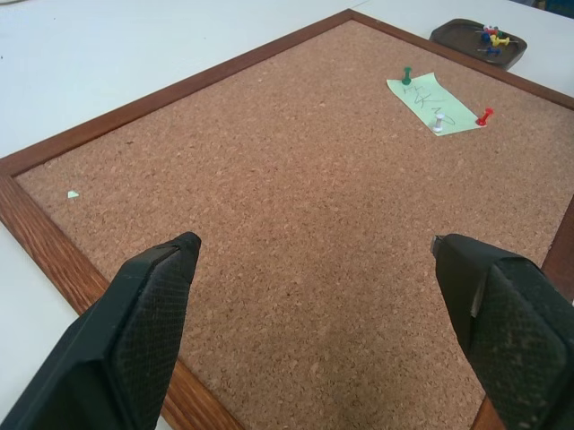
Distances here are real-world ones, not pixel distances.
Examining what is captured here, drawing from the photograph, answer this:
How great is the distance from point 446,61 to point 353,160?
7.60 inches

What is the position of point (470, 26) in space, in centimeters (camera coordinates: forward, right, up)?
(40.4, 21.4, 22.3)

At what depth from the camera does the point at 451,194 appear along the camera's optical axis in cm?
22.5

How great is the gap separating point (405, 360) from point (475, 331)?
3.40 inches

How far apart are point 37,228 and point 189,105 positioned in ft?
0.44

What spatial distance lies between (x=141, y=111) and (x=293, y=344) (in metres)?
0.20

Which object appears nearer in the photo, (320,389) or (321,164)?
(320,389)

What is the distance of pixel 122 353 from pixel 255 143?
19.6 cm

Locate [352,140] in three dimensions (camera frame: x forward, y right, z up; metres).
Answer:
(0.252, 0.048, 0.055)

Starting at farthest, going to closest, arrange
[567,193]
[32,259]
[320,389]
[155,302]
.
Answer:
[567,193] > [32,259] > [320,389] > [155,302]

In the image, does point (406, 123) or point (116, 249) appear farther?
point (406, 123)

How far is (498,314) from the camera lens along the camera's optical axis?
7.1cm

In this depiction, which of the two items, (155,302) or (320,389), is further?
(320,389)

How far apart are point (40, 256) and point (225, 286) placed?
0.306 ft

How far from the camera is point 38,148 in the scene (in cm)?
22.1

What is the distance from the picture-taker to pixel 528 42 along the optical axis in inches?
15.39

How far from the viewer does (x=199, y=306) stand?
16.4 cm

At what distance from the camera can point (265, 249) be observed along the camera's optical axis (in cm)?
18.7

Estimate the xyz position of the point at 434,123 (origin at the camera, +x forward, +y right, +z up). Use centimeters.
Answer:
(27.4, 11.6, 7.4)

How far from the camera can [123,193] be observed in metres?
0.20

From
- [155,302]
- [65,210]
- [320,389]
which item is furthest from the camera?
[65,210]

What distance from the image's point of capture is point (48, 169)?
21.2 cm

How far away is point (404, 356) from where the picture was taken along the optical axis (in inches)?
6.19
